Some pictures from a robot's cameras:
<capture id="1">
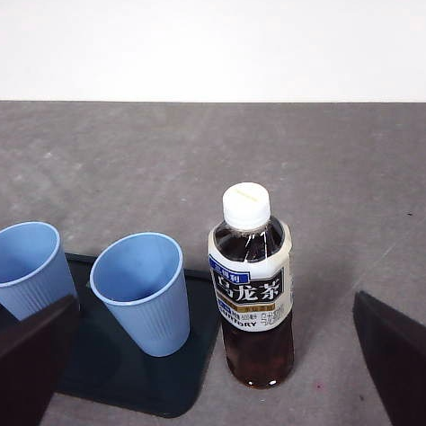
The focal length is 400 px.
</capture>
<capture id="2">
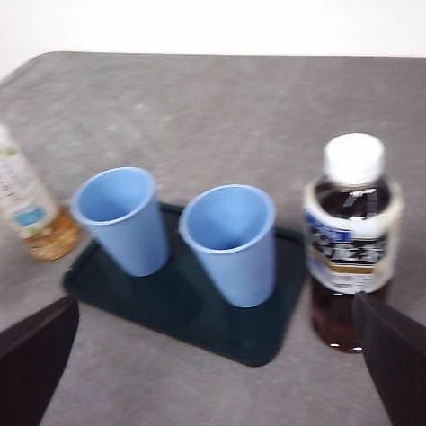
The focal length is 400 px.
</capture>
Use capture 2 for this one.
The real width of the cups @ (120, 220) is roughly 7.4 cm.
